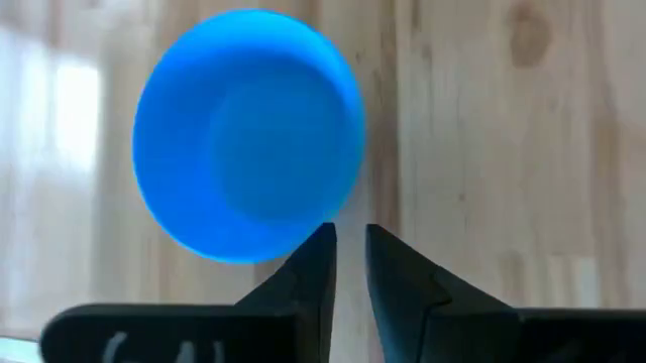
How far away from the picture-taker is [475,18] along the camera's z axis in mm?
169

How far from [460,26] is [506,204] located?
0.095 m

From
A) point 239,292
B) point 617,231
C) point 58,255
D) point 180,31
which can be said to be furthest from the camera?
point 58,255

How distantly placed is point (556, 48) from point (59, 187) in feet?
1.114

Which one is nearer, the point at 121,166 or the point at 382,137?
the point at 382,137

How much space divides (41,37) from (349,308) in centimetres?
32.1

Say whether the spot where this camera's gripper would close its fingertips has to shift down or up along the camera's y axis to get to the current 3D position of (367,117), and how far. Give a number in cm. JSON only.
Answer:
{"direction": "up", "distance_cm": 5.7}

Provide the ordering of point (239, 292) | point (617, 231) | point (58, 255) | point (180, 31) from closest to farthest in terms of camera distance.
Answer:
point (617, 231), point (239, 292), point (180, 31), point (58, 255)

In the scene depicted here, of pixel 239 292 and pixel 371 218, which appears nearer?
pixel 371 218

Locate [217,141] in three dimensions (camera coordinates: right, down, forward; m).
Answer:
(-0.060, -0.024, 0.183)

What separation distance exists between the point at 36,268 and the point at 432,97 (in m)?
0.315

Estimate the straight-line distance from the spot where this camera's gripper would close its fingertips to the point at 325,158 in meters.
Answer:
0.068

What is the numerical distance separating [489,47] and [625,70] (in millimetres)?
59

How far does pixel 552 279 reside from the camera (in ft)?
0.502

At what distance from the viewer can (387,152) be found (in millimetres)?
179

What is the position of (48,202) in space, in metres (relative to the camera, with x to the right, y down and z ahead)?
(-0.217, 0.014, 0.253)

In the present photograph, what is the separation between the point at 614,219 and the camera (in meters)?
0.147

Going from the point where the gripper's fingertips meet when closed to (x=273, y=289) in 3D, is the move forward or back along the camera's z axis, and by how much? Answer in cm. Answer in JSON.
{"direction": "back", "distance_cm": 4.8}

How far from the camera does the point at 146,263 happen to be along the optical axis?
22.3 cm

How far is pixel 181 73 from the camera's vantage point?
157 mm

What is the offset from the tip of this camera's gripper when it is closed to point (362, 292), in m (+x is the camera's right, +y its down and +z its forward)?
(0.010, 0.040, 0.069)

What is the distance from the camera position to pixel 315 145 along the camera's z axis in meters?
0.171

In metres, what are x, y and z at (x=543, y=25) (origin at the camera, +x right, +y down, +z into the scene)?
(0.108, -0.078, 0.159)

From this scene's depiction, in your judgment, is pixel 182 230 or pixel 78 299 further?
pixel 78 299

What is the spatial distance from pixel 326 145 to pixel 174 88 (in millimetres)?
80

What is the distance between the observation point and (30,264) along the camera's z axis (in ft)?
0.838

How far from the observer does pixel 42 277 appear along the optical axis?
9.88 inches
